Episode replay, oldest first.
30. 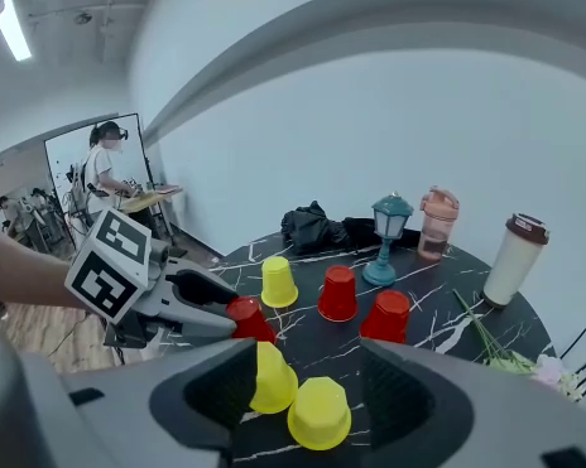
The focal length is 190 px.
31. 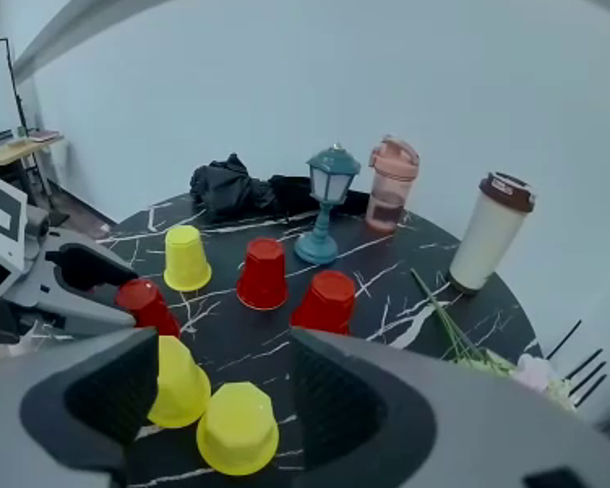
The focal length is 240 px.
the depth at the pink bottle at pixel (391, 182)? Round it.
Looks like 49 cm.
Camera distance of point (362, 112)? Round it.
I'd estimate 59 cm.
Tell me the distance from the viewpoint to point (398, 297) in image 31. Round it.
Somewhere near 40 cm.
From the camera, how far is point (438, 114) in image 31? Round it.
About 54 cm from the camera.
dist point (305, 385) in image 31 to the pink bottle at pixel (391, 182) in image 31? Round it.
47 cm or so.
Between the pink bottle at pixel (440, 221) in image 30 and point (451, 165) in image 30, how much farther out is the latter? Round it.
Point (451, 165) in image 30 is farther by 6 cm.
